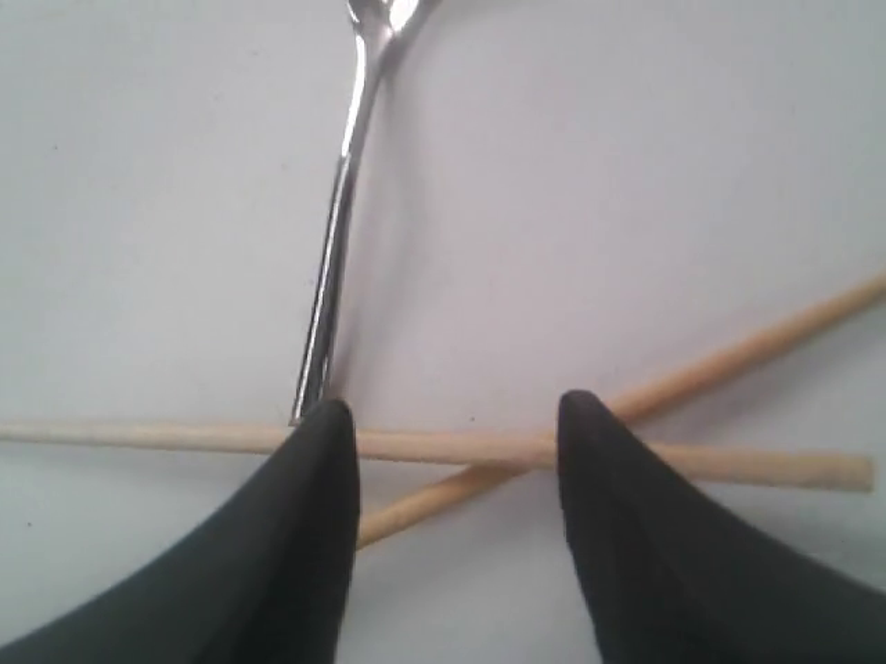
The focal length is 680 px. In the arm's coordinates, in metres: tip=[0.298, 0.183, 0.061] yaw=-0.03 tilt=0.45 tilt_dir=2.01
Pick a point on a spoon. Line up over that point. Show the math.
Spoon: pixel (382, 24)
Going straight down, the gripper lands at: (479, 437)
Gap right in the picture ≈ -0.028 m
Gap up in the picture ≈ 0.107 m
Picture right, in the arm's axes = (cos(yaw), sin(yaw)) = (cos(-0.03), sin(-0.03)) = (1.000, -0.030)
Picture up, in the arm's axes = (-sin(yaw), cos(yaw)) = (0.030, 1.000)
Move = gap right × picture right + gap up × picture up = -0.028 × (1.000, -0.030) + 0.107 × (0.030, 1.000) = (-0.025, 0.108) m
Goal = tip + move = (0.298, 0.183) + (-0.025, 0.108) = (0.273, 0.291) m
Distance to move = √((-0.025)² + 0.108²) = 0.111 m
Lined up already (within 0.02 m)? 0.111 ≥ 0.02, so no
